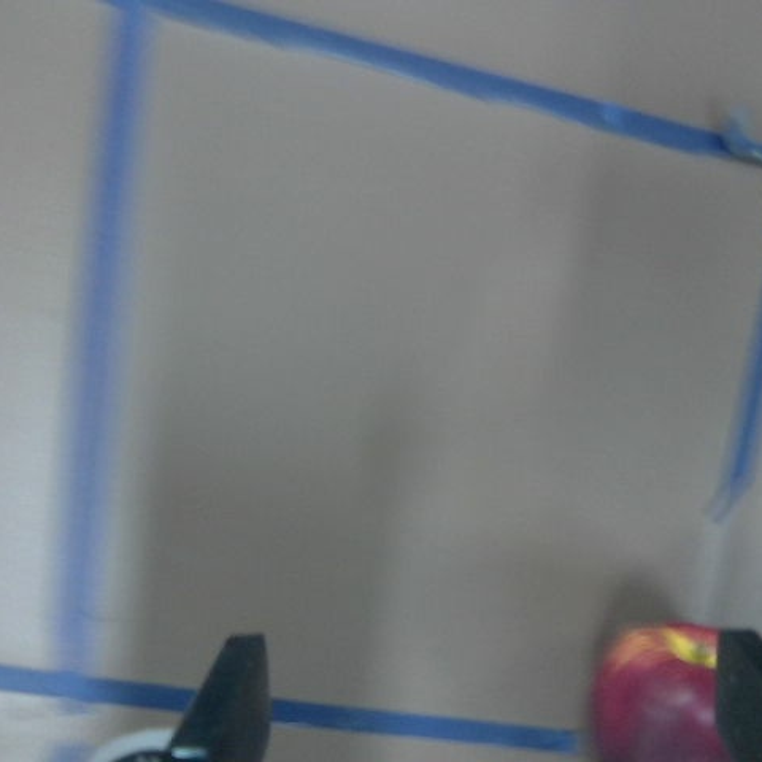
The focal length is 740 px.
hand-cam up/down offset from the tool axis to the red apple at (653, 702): down 3 in
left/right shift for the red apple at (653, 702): right 3 in
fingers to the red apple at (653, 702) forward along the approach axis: 4 in
